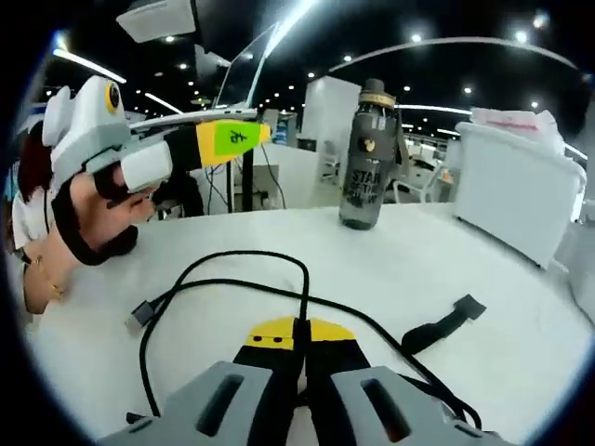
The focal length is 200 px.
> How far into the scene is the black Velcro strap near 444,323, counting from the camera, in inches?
around 5.3 in
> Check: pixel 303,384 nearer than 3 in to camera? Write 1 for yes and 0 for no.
0
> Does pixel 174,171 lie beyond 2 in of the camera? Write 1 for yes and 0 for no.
1
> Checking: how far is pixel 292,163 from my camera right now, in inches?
around 72.5 in
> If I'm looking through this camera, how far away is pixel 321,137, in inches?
around 158.8 in
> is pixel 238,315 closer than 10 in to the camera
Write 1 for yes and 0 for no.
1
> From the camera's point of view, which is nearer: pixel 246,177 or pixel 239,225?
pixel 239,225
